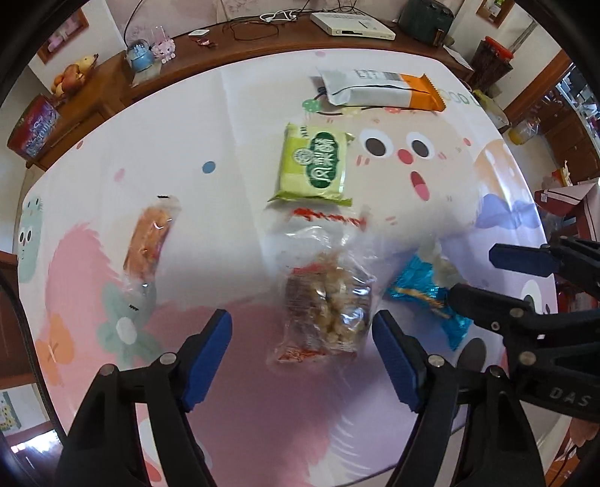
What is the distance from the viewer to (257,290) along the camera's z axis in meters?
0.14

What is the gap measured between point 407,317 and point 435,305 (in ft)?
0.08

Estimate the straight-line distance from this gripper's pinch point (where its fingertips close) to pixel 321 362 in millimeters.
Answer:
36

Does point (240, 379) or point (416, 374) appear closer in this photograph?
point (416, 374)

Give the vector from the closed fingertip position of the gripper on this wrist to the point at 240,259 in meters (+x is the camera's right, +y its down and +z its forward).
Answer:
(-0.036, -0.032, 0.010)

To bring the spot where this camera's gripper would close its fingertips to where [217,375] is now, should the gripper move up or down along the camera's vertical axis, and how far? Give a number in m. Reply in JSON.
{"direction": "down", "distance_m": 0.043}

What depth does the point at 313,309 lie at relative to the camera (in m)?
0.12

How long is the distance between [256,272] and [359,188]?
0.09 m

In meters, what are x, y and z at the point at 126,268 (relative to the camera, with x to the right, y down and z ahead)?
(-0.113, 0.010, 0.121)

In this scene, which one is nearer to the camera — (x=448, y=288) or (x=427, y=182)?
(x=448, y=288)

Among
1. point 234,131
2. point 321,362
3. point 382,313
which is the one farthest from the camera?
point 234,131

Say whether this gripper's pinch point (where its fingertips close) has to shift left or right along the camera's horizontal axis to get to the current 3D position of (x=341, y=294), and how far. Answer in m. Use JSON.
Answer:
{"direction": "right", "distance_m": 0.022}

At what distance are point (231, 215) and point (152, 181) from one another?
76 mm

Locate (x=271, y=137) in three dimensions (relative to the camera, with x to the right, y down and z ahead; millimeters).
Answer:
(-20, -87, 156)

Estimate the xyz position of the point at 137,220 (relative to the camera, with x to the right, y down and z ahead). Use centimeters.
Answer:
(-12.0, -2.5, 14.1)

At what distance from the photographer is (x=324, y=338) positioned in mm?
113

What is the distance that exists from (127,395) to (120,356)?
0.10 metres

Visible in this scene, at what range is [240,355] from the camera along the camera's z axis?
0.428 ft

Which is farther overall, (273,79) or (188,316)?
(273,79)

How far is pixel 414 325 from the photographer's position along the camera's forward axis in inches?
5.46

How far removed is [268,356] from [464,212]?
0.19 meters

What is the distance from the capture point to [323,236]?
14.3cm

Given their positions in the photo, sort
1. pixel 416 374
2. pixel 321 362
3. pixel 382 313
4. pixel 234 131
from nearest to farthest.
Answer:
1. pixel 416 374
2. pixel 382 313
3. pixel 321 362
4. pixel 234 131

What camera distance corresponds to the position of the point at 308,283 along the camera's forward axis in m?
0.12

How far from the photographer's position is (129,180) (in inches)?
5.74

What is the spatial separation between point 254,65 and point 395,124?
15.1 centimetres

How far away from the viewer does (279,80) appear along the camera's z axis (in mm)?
168
